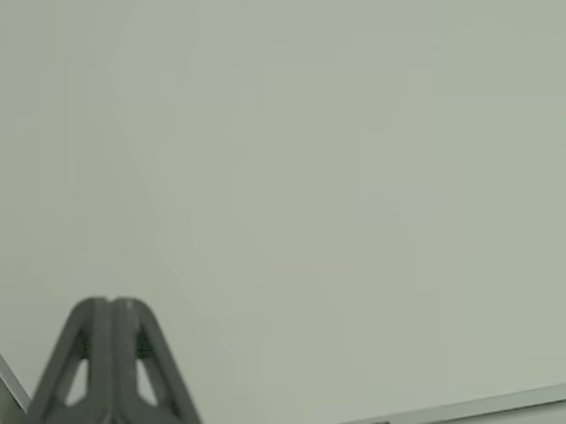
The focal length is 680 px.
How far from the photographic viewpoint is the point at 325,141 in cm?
69.0

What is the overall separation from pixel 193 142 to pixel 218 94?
5.2cm

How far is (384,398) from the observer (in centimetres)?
85.5

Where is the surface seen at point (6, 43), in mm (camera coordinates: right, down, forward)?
(-253, -162, 620)

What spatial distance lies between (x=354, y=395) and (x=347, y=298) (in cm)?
14.8

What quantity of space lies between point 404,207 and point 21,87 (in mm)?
393

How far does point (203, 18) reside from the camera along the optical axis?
0.627 m

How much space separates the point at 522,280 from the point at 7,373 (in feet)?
1.979

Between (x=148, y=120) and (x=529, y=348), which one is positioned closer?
(x=148, y=120)

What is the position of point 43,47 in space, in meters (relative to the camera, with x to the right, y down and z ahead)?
(-0.218, -0.156, 0.626)

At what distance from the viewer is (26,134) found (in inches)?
26.06

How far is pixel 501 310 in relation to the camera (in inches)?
31.56

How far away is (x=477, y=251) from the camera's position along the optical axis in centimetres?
76.2

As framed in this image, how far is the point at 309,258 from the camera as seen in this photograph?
75.1 cm

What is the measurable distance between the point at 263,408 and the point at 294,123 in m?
0.371

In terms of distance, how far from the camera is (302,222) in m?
0.731

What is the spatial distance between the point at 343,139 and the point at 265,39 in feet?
0.400

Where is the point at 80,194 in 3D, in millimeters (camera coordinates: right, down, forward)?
(-207, -22, 697)

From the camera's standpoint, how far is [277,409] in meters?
0.852
